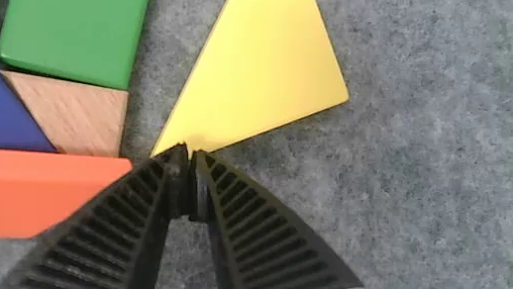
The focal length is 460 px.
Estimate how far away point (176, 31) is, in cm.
14.3
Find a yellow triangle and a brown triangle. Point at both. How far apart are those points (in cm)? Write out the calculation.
Yellow triangle: pixel (262, 53), depth ≈ 14.2 cm
Brown triangle: pixel (83, 118), depth ≈ 12.5 cm
Difference across the image ≈ 5.4 cm
Depth difference = 14.2 - 12.5 = 1.7 cm
Distance = sqrt(difference across the image^2 + depth difference^2) = sqrt(5.4^2 + 1.7^2) = 5.7 cm
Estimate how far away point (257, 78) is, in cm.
14.1
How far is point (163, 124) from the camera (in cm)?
13.9
